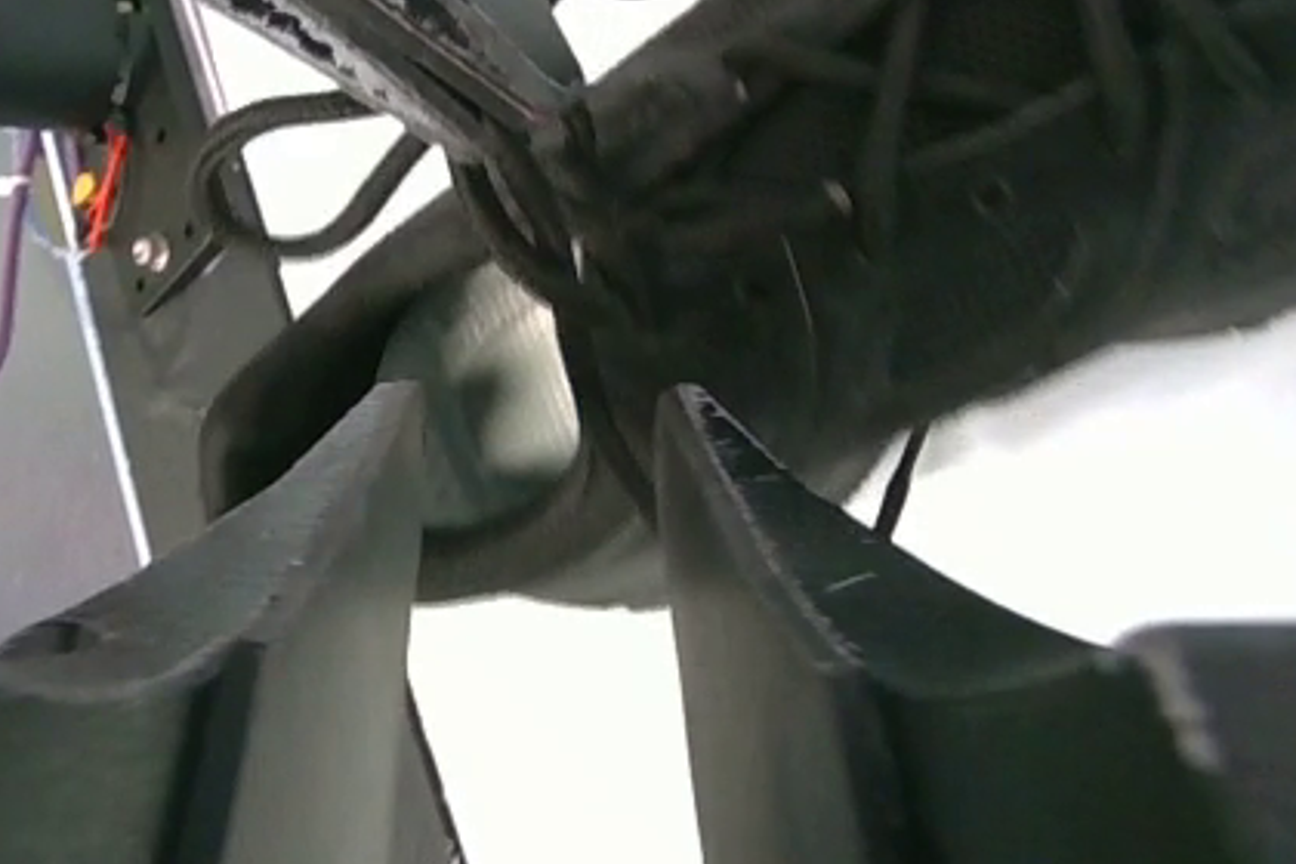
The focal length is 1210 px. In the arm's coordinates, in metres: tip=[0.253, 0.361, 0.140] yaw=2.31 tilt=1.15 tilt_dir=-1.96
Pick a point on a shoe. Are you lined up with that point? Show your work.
Shoe: at (1140, 57)
Going straight down, the gripper lands at: (630, 400)
Offset right in the image ~ 0.060 m
Offset up in the image ~ 0.040 m
Image right, in the arm's axes = (cos(yaw), sin(yaw)) = (cos(2.31), sin(2.31)) = (-0.674, 0.739)
Image up, in the arm's axes = (-sin(yaw), cos(yaw)) = (-0.739, -0.674)
Move = offset right * image right + offset up * image up = 0.060 * (-0.674, 0.739) + 0.040 * (-0.739, -0.674) = (-0.070, 0.017) m
Target = tip + move = (0.253, 0.361) + (-0.070, 0.017) = (0.183, 0.378) m
Length of the move = sqrt((-0.070)**2 + 0.017**2) = 0.072 m
Lined up (within 0.02 m)? 0.072 >= 0.02, so no
